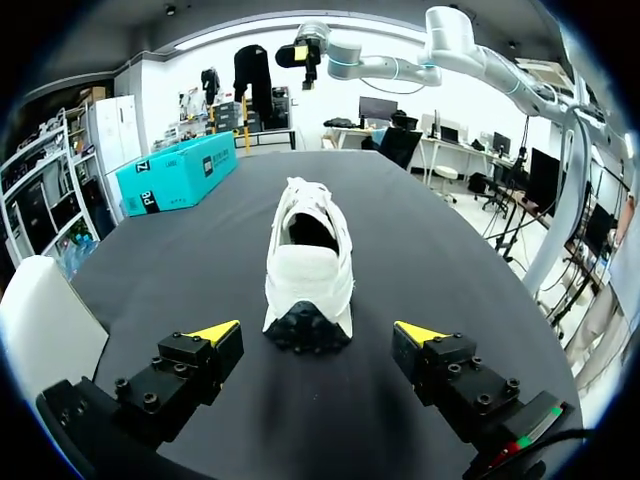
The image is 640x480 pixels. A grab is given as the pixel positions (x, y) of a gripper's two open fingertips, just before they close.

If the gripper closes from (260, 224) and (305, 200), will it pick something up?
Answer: No

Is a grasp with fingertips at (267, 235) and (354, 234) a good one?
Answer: Yes

